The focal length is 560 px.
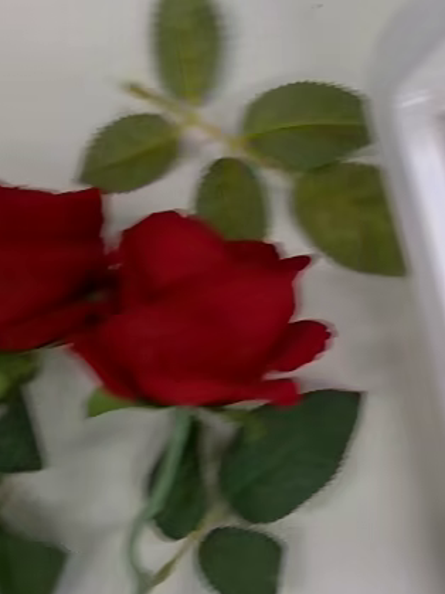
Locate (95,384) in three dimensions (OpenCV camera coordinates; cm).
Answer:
(-5.5, 3.9, 24.3)

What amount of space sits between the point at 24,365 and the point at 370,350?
0.141 m

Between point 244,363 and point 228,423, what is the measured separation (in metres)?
0.071

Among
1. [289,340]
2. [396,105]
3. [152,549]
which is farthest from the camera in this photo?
[152,549]

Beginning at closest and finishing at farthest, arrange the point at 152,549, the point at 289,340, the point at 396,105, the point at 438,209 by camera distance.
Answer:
the point at 289,340, the point at 438,209, the point at 396,105, the point at 152,549

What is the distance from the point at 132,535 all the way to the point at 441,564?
13.8cm

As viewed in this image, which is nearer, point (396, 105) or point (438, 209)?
point (438, 209)

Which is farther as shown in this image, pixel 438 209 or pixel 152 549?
pixel 152 549

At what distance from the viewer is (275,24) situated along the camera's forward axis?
0.230m

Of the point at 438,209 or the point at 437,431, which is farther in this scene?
the point at 437,431

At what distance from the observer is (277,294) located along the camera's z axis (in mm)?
169

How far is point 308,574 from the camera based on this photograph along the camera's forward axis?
238 millimetres

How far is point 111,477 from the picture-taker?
24.4cm

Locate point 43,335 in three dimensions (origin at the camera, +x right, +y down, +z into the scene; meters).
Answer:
(-0.060, 0.013, 0.189)

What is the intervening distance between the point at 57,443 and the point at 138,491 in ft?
0.138

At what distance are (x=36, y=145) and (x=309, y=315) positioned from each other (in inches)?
5.26

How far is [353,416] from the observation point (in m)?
0.229

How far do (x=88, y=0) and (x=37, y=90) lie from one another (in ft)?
0.132

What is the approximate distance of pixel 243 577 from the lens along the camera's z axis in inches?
9.33

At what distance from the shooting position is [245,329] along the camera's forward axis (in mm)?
170

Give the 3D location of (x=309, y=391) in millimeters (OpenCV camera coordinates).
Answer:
(37, 40, 231)

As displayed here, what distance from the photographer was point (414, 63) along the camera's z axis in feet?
0.739

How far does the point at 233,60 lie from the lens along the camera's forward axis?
9.09 inches
